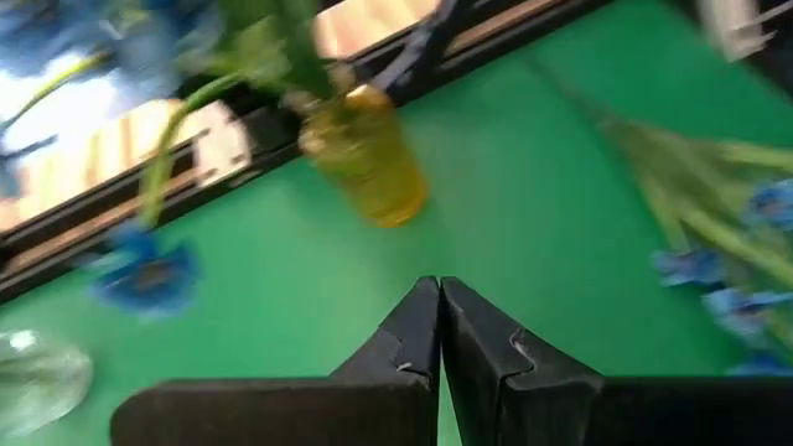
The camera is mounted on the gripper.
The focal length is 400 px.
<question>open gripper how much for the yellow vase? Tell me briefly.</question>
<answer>The yellow vase: about 2.2 in.</answer>
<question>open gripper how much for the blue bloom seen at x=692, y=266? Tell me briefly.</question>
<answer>The blue bloom seen at x=692, y=266: about 0.8 in.</answer>
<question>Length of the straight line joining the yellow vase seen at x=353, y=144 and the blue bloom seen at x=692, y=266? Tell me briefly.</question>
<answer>Best guess: 8.6 in.</answer>
